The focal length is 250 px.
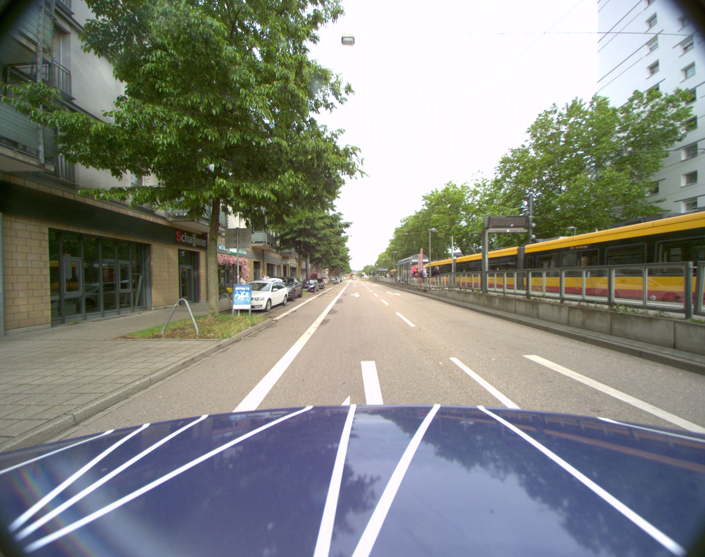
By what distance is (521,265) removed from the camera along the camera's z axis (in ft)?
54.3

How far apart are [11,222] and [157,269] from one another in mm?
4903

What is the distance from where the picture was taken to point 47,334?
7143 millimetres

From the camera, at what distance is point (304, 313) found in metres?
11.9

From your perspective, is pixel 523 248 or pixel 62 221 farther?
pixel 523 248

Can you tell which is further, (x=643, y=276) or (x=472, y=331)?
(x=472, y=331)

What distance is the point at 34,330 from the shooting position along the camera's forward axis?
274 inches

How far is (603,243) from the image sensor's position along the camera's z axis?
36.5 feet

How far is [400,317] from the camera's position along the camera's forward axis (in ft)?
32.6

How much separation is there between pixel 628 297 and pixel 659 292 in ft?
3.61

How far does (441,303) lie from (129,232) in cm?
1449

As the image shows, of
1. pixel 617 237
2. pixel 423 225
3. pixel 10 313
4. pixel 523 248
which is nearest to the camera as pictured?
pixel 10 313

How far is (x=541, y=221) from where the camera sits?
108ft

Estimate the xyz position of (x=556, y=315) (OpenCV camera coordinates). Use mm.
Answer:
(5277, 893, 6457)

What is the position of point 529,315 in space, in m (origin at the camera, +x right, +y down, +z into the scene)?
(5.28, 1.01, 7.43)

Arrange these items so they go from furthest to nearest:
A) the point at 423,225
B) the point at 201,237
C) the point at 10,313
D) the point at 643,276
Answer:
the point at 423,225, the point at 201,237, the point at 10,313, the point at 643,276

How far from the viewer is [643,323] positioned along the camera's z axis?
4.59 metres

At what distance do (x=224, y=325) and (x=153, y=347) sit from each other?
2026mm

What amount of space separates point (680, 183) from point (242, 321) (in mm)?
43732

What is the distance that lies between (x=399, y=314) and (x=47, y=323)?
11.5 metres

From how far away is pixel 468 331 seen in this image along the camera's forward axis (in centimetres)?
718

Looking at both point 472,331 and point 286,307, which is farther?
point 286,307

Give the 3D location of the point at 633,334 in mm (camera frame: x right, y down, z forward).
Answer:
(5264, 1005, 4653)
